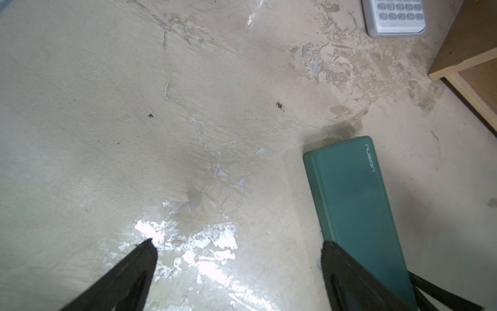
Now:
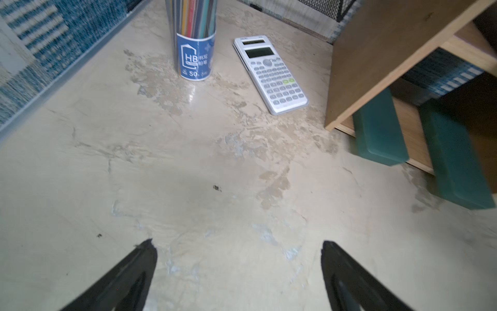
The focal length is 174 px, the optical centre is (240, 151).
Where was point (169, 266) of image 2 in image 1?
[217, 170]
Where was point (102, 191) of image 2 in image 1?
[155, 68]
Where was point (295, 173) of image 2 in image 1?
[372, 119]
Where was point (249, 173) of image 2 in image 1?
[320, 101]
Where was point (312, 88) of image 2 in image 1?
[431, 13]
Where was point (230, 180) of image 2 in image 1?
[297, 102]
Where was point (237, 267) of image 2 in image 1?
[284, 194]
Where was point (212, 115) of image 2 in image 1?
[292, 10]
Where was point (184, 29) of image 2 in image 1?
out of view
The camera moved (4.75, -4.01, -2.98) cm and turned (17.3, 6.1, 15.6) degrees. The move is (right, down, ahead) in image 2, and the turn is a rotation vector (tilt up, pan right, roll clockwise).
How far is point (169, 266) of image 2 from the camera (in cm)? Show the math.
Match in image 1: (217, 170)
Lens distortion: small, but non-square pixels can throw off triangulation
Depth ≈ 18.4 cm
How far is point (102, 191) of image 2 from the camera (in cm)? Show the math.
Match in image 1: (155, 68)
Lens distortion: small, but non-square pixels can throw off triangulation
Depth ≈ 19.8 cm
